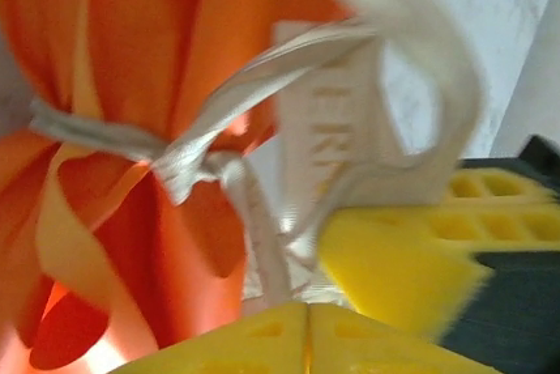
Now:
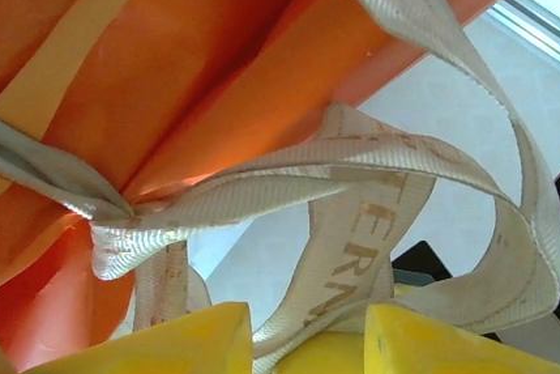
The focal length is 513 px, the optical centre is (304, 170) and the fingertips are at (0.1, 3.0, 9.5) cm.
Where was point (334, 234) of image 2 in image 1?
[297, 121]
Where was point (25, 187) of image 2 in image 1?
[106, 152]
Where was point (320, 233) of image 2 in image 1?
[286, 123]
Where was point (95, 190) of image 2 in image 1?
[145, 142]
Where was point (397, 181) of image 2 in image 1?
[339, 62]
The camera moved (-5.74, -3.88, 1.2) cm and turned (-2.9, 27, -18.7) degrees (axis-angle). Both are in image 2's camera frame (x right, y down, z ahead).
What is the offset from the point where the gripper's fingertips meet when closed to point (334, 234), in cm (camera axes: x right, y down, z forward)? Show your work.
In image 1: (297, 121)
Lens distortion: small
With the camera's turn undone = (297, 121) rotated by (2.9, -27, 18.7) degrees = (62, 44)
Parallax in x = 62 - 334 = -272 px
Pixels from centre = 62 - 304 = -242 px
Depth = (focal length × move right - pixels from centre × move ahead) / parallax = (513 × (-5.74) - (-242) × 1.2) / (-272) = (-2944.62 - (-290.4)) / (-272) = -2654.22 / (-272) = 9.8 cm
Right of the camera = (x - centre x) × depth / focal length = (334 - 304) × 9.8 / 513 = 0.6 cm
Down from the camera = (y - centre y) × depth / focal length = (234 - 170) × 9.8 / 513 = 1.2 cm
From the fingertips = (right, down, depth) - fingertips = (0.6, 1.2, 9.8) - (0.1, 3.0, 9.5) = (0.5, -1.8, 0.3) cm
Between the fingers? maybe
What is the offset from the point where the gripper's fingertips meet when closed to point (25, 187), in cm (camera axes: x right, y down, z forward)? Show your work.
In image 1: (106, 152)
Lens distortion: small
With the camera's turn undone = (106, 152) rotated by (2.9, -27, 18.7) degrees = (-233, -24)
Parallax in x = -233 - 25 = -258 px
Pixels from centre = -233 - 304 = -537 px
Depth = (focal length × move right - pixels from centre × move ahead) / parallax = (513 × (-5.74) - (-537) × 1.2) / (-258) = (-2944.62 - (-644.4)) / (-258) = -2300.22 / (-258) = 8.9 cm
Right of the camera = (x - centre x) × depth / focal length = (25 - 304) × 8.9 / 513 = -4.8 cm
Down from the camera = (y - centre y) × depth / focal length = (187 - 170) × 8.9 / 513 = 0.3 cm
From the fingertips = (right, down, depth) - fingertips = (-4.8, 0.3, 8.9) - (0.1, 3.0, 9.5) = (-4.9, -2.7, -0.6) cm
Between the fingers? no
